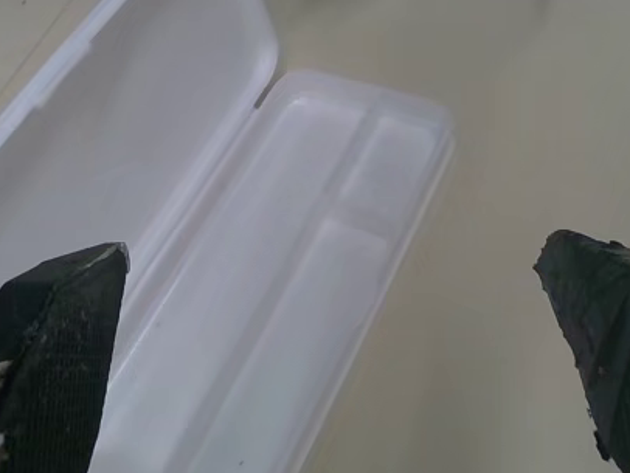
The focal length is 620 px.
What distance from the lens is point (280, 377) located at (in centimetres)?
22.5

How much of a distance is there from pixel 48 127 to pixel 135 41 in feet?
0.146

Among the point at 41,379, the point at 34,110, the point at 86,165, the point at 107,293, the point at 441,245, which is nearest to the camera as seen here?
the point at 41,379

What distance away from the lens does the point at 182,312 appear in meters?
0.242

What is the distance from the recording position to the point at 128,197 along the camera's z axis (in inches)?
9.01

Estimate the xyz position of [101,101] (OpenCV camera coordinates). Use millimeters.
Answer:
(-72, -45, 201)

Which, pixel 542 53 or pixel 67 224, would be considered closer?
pixel 67 224

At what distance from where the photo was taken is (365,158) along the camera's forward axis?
10.43 inches

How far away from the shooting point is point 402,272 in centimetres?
23.8

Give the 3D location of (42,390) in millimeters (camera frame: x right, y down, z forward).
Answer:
(-30, 17, 68)

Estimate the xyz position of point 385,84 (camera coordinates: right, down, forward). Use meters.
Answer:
(0.033, -0.071, 0.285)

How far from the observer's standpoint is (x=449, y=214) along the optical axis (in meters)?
0.247

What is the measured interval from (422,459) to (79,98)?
162 millimetres

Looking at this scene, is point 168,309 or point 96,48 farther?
point 168,309

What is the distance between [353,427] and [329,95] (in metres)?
0.149

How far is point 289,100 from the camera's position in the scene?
286 mm

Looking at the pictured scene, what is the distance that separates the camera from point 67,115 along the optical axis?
18.9cm

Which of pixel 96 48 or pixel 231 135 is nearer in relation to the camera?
pixel 96 48

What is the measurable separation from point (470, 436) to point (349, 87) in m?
0.161

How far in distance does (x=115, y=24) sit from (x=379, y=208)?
0.402 ft

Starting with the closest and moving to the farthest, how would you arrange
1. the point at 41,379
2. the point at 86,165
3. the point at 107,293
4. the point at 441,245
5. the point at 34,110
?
the point at 41,379 < the point at 107,293 < the point at 34,110 < the point at 86,165 < the point at 441,245

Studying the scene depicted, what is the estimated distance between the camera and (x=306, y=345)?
0.229m

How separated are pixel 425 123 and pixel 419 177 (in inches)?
1.16
